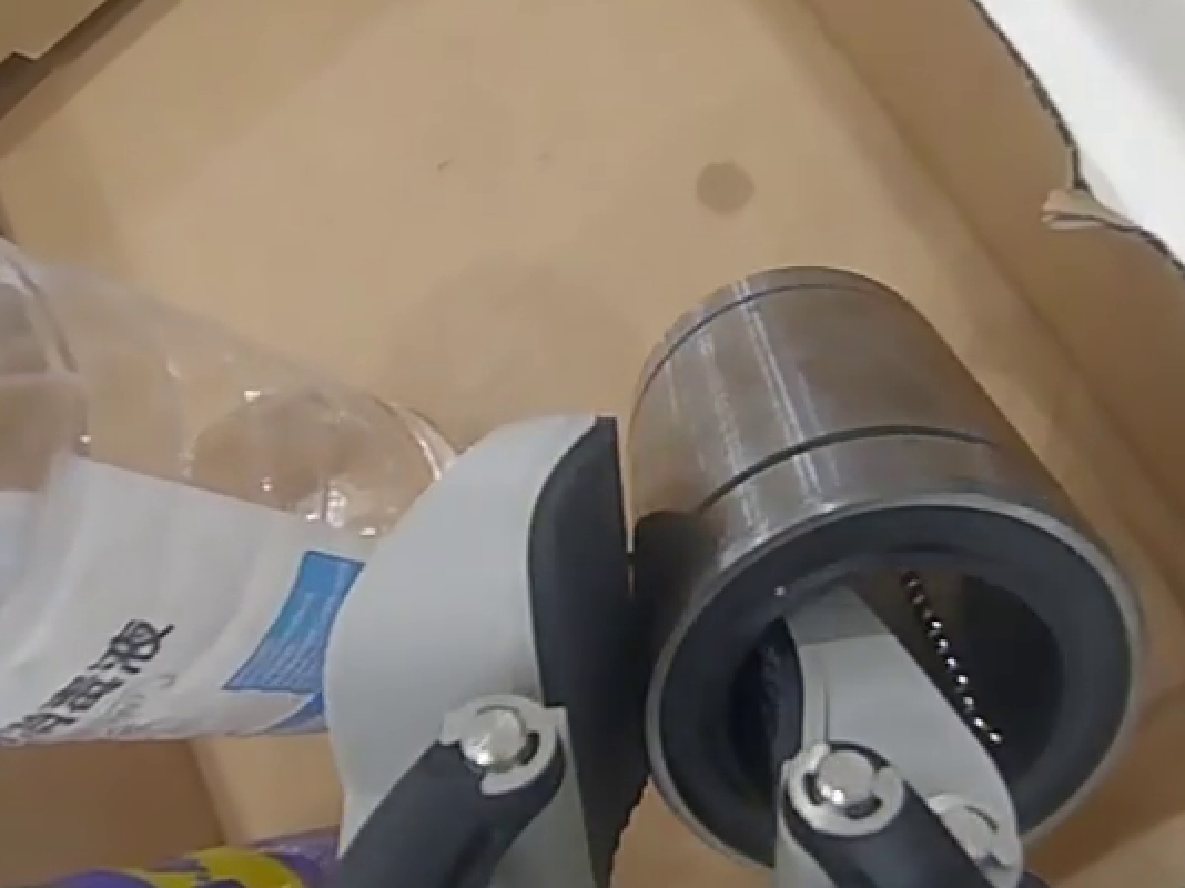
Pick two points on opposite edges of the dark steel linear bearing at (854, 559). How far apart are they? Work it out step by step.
True size ≈ 5.1 cm
Opposite edges: (635, 578), (1101, 539)
Size in pixels = √((1101 − 635)² + (578 − 539)²) = 468 px
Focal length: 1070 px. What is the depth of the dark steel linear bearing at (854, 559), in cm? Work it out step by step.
Depth = focal length × true size / size in pixels = 1070 × 5.1 / 468 = 11.7 cm
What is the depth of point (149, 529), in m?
0.122
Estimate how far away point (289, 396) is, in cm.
16.2
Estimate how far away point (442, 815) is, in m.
0.089
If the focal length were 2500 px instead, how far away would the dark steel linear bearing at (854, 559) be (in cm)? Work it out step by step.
Depth = focal length × true size / size in pixels = 2500 × 5.1 / 468 = 27.2 cm
